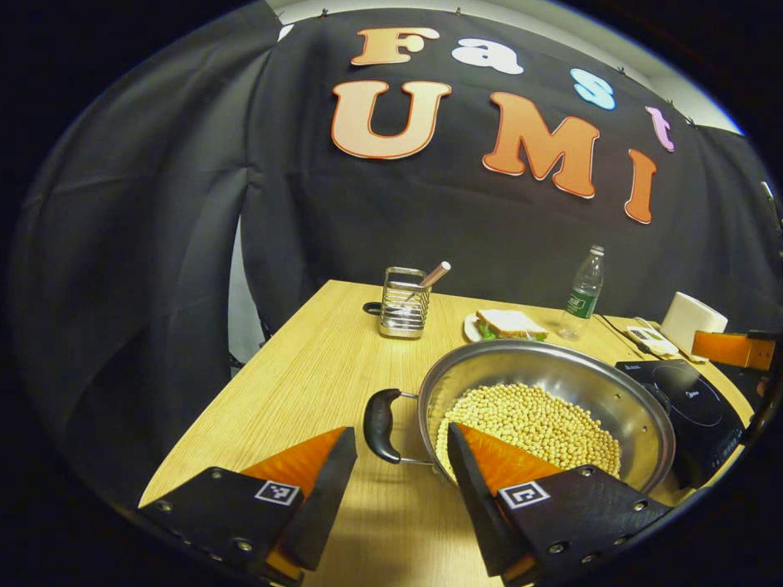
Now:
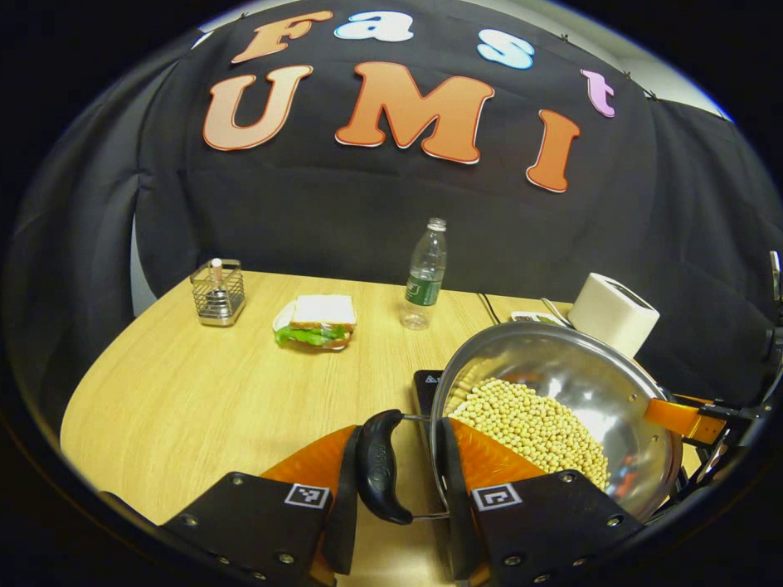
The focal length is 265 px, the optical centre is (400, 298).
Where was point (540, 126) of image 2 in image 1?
[630, 164]
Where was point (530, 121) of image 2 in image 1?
[623, 159]
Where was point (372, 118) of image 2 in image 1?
[513, 148]
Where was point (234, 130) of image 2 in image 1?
[372, 138]
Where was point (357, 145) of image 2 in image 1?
[502, 172]
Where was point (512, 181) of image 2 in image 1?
[614, 214]
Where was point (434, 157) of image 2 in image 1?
[562, 190]
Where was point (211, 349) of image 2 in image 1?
[413, 360]
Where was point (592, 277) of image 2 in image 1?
[679, 295]
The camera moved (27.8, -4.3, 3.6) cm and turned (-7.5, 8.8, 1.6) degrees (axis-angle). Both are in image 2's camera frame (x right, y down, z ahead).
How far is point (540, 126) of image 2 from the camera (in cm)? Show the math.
In image 1: (630, 164)
Lens distortion: too large to triangulate
Estimated depth ≈ 49.6 cm
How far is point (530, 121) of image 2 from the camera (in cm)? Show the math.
In image 1: (623, 159)
Lens distortion: too large to triangulate
Estimated depth ≈ 49.2 cm
